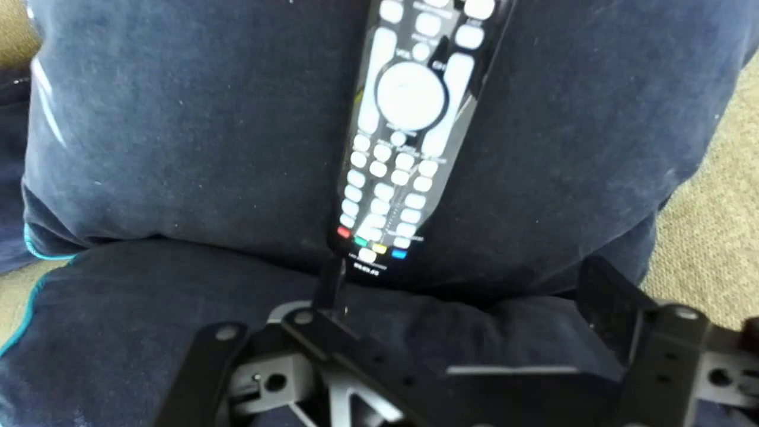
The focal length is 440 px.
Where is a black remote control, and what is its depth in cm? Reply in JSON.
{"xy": [410, 95], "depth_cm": 16.5}
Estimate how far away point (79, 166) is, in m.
0.228
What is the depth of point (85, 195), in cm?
24.2
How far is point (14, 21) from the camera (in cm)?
42.8
